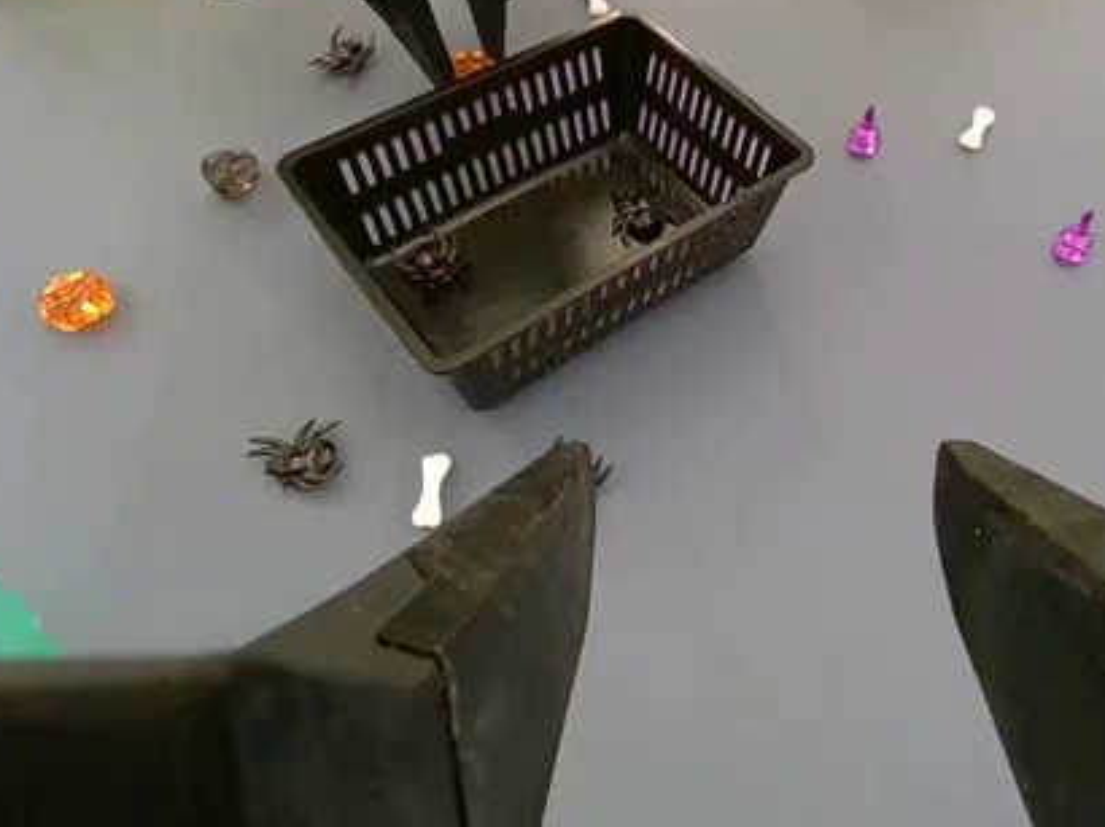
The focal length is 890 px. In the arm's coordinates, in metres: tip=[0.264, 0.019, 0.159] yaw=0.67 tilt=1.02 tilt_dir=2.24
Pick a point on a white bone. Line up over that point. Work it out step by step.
White bone: pixel (432, 502)
Spot straight below the gripper: (721, 779)
Gap right in the image ~ -0.090 m
Gap up in the image ~ 0.079 m
Image right, in the arm's axes = (cos(yaw), sin(yaw)) = (cos(0.67), sin(0.67)) = (0.784, 0.621)
Image up, in the arm's axes = (-sin(yaw), cos(yaw)) = (-0.621, 0.784)
Move = gap right * image right + gap up * image up = -0.090 * (0.784, 0.621) + 0.079 * (-0.621, 0.784) = (-0.120, 0.006) m
Target = tip + move = (0.264, 0.019) + (-0.120, 0.006) = (0.144, 0.025) m
Length of the move = sqrt((-0.120)**2 + 0.006**2) = 0.120 m
Already lined up (within 0.02 m)? 0.120 >= 0.02, so no
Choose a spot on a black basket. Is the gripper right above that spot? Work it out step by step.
Black basket: pixel (497, 162)
Spot straight below the gripper: (721, 779)
Gap right in the image ~ -0.083 m
Gap up in the image ~ 0.217 m
Image right, in the arm's axes = (cos(yaw), sin(yaw)) = (cos(0.67), sin(0.67)) = (0.784, 0.621)
Image up, in the arm's axes = (-sin(yaw), cos(yaw)) = (-0.621, 0.784)
Move = gap right * image right + gap up * image up = -0.083 * (0.784, 0.621) + 0.217 * (-0.621, 0.784) = (-0.200, 0.119) m
Target = tip + move = (0.264, 0.019) + (-0.200, 0.119) = (0.064, 0.138) m
Length of the move = sqrt((-0.200)**2 + 0.119**2) = 0.233 m
Lined up (within 0.02 m)? 0.233 >= 0.02, so no
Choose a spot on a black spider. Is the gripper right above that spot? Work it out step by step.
Black spider: pixel (432, 262)
Spot straight below the gripper: (721, 779)
Gap right in the image ~ -0.106 m
Gap up in the image ~ 0.178 m
Image right, in the arm's axes = (cos(yaw), sin(yaw)) = (cos(0.67), sin(0.67)) = (0.784, 0.621)
Image up, in the arm's axes = (-sin(yaw), cos(yaw)) = (-0.621, 0.784)
Move = gap right * image right + gap up * image up = -0.106 * (0.784, 0.621) + 0.178 * (-0.621, 0.784) = (-0.194, 0.074) m
Target = tip + move = (0.264, 0.019) + (-0.194, 0.074) = (0.070, 0.093) m
Length of the move = sqrt((-0.194)**2 + 0.074**2) = 0.208 m
Lined up (within 0.02 m)? 0.208 >= 0.02, so no
